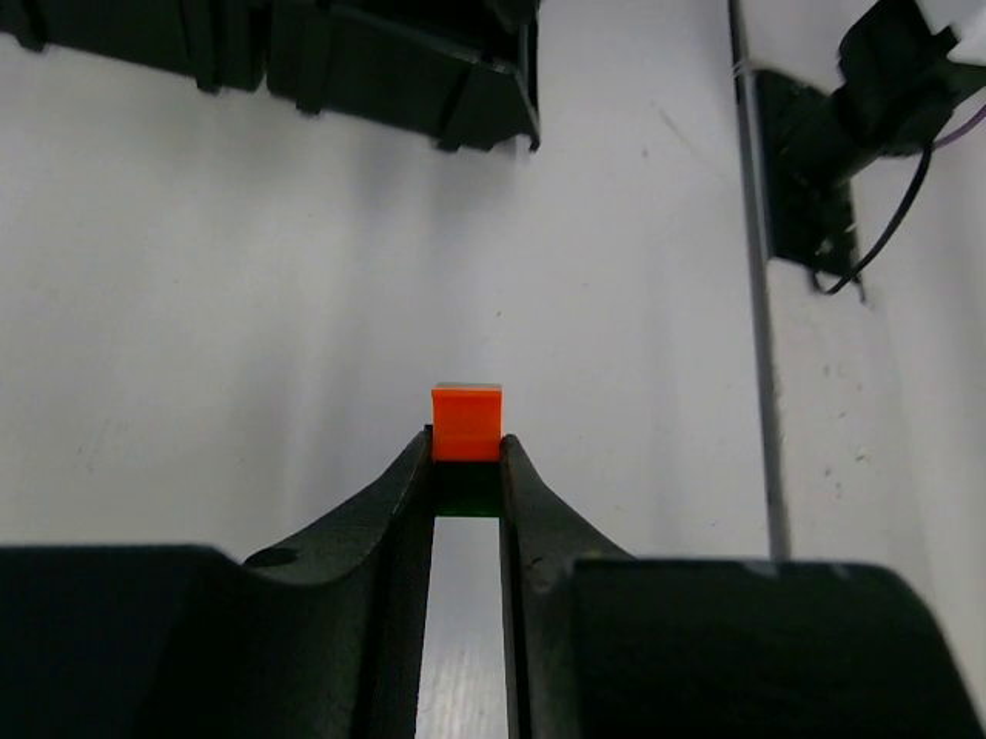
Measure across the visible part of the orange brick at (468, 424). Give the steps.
Real size ≈ 1.6 cm
Edges: (433, 424), (501, 424)
Apparent size = 501 - 433 = 68 px
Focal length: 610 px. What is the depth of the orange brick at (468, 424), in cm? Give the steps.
Depth = focal length × real size / apparent size = 610 × 1.6 / 68 = 14.4 cm
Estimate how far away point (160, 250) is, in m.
0.319
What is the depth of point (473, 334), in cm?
36.5
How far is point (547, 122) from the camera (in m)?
0.442
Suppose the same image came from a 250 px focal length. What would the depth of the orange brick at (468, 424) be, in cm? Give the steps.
Depth = focal length × real size / apparent size = 250 × 1.6 / 68 = 5.9 cm
